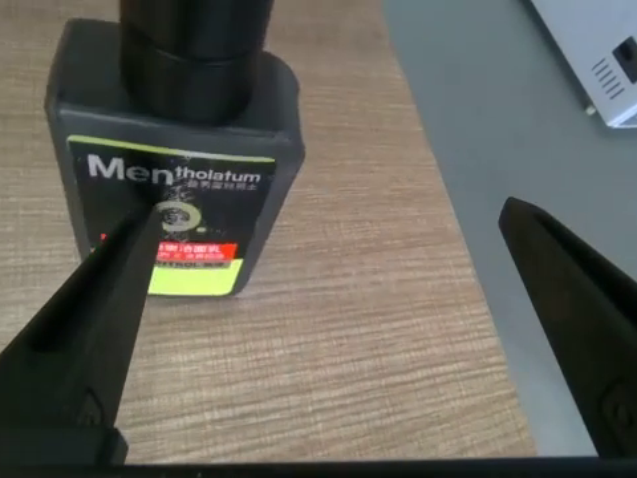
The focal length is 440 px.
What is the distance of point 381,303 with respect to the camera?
0.722ft

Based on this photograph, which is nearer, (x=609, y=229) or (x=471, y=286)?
(x=471, y=286)

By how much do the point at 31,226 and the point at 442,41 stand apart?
163.3 cm

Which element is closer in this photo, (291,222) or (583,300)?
(583,300)

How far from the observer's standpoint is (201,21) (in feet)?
0.274

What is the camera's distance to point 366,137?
26.2 cm

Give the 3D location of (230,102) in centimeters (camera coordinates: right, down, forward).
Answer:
(-2.2, -3.3, 10.5)

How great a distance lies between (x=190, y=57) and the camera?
0.089m

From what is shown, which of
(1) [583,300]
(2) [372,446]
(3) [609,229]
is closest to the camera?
(1) [583,300]

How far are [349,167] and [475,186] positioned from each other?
3.779 feet

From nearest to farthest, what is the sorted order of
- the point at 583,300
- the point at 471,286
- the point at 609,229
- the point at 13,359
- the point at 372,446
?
1. the point at 13,359
2. the point at 583,300
3. the point at 372,446
4. the point at 471,286
5. the point at 609,229

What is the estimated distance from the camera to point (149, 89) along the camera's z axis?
0.320 ft

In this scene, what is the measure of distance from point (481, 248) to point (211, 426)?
3.755 feet

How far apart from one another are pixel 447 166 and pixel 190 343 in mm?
1223

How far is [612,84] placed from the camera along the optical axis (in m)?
1.518

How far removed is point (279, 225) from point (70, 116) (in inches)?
5.04

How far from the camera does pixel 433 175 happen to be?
0.880 ft

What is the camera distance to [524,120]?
1.516m

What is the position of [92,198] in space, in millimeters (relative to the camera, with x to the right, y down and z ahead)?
(-64, -11, 119)

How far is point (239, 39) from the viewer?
0.295ft

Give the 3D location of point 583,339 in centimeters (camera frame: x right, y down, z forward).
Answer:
(5.2, 2.0, 8.9)

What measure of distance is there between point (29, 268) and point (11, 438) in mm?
135

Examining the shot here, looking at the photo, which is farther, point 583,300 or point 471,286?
point 471,286
